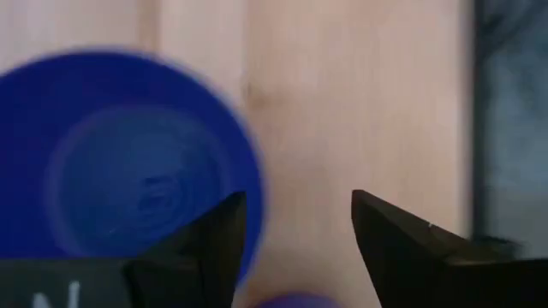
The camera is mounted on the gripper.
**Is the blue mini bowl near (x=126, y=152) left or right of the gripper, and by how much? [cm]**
9.0 cm to the left.

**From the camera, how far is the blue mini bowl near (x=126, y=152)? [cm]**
14.7 cm.

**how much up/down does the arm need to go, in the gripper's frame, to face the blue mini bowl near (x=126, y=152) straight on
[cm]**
0.8 cm up.

